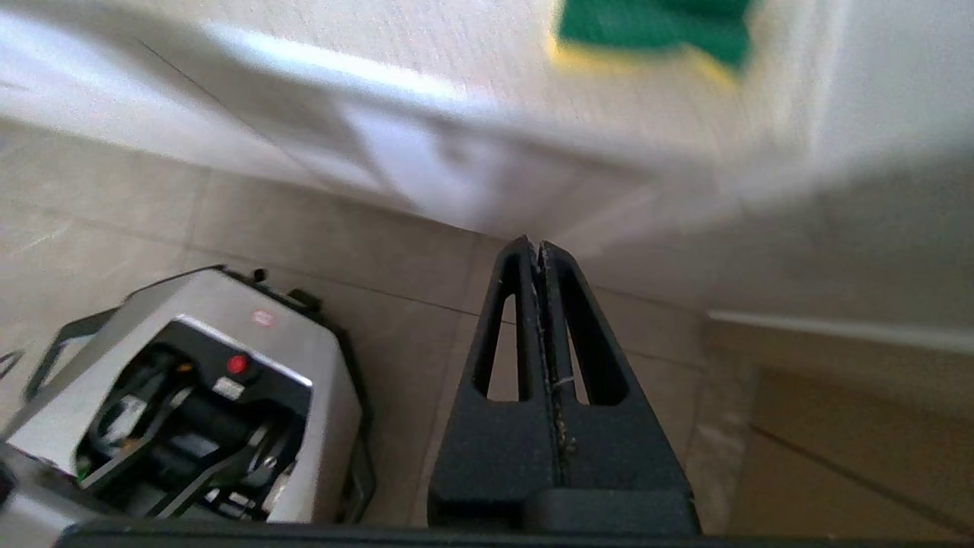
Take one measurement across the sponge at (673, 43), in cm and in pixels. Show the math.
Actual size ≈ 10.6 cm
Edge pixels: (550, 43), (750, 43)
Size in pixels = 750 - 550 = 200 px
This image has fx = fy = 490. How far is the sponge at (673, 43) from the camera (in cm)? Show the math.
Depth = focal length × actual size / size in pixels = 490 × 10.6 / 200 = 26.0 cm
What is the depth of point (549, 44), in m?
0.25
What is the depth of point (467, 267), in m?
1.07
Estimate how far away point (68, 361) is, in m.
0.81
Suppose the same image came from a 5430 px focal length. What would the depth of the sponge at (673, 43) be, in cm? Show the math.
Depth = focal length × actual size / size in pixels = 5430 × 10.6 / 200 = 287.8 cm
